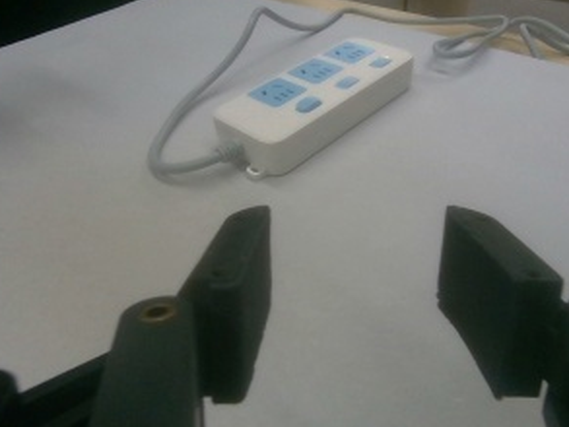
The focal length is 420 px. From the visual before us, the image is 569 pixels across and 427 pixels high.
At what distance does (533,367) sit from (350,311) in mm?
142

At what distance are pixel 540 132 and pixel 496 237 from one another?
268mm

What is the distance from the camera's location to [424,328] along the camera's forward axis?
19.8 cm

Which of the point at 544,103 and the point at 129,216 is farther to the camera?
the point at 544,103

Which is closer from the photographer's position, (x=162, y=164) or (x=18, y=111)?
(x=162, y=164)

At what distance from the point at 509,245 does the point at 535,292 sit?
1.3cm

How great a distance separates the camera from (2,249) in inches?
10.81

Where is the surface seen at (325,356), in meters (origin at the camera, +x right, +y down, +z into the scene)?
(0.019, 0.066, 0.195)

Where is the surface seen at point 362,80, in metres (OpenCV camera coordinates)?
(0.060, -0.102, 0.318)

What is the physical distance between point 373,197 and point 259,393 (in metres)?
0.138

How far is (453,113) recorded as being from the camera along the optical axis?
1.066ft

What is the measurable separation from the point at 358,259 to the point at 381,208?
1.68 inches

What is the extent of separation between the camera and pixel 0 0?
0.589m

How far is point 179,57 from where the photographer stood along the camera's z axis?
46.0cm

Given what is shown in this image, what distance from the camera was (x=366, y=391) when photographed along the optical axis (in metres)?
0.181

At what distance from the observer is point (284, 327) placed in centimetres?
20.9

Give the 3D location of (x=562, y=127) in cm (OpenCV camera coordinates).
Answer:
(20.7, -6.5, 29.6)

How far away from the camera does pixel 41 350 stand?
218 mm

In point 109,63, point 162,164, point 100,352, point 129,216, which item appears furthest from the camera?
point 109,63

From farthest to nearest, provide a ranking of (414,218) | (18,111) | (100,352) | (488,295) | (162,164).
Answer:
1. (18,111)
2. (162,164)
3. (414,218)
4. (100,352)
5. (488,295)

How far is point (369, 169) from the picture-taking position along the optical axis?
0.939 feet

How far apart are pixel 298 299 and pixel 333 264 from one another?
0.029 metres

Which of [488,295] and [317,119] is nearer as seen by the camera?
[488,295]
